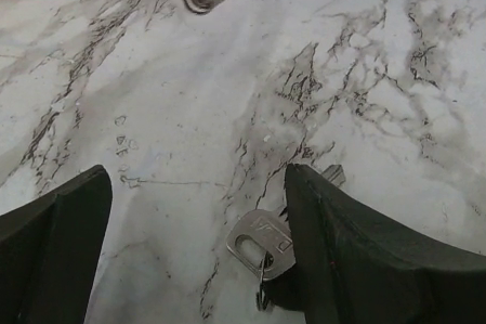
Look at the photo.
Is the loose silver key @ (260,245) on the left or right of the gripper as seen in the photo?
right
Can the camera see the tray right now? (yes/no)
no
